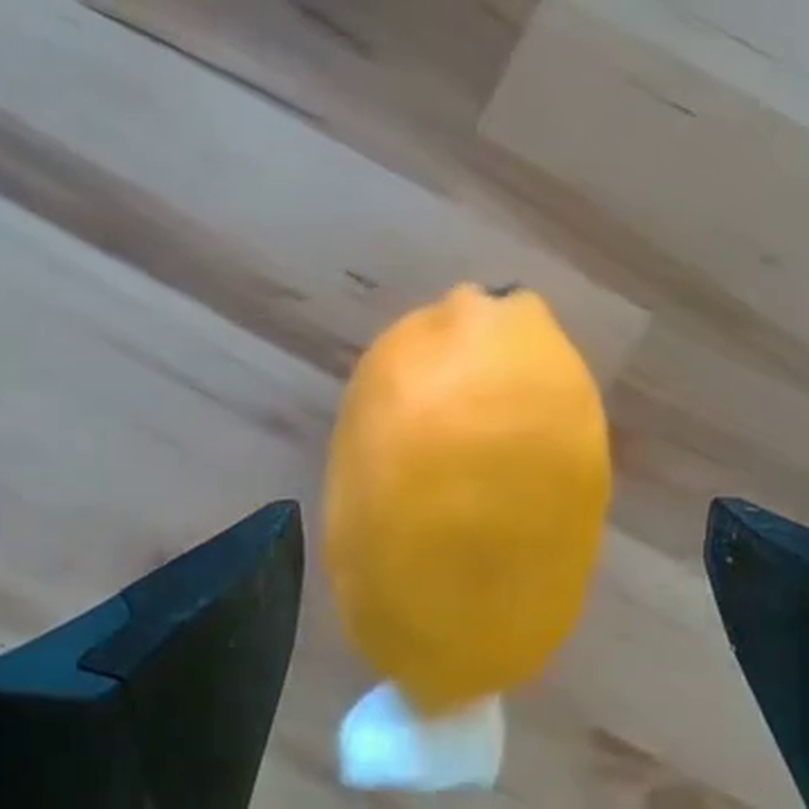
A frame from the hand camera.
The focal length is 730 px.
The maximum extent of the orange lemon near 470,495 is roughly 7 cm.
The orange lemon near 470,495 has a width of 5 cm.
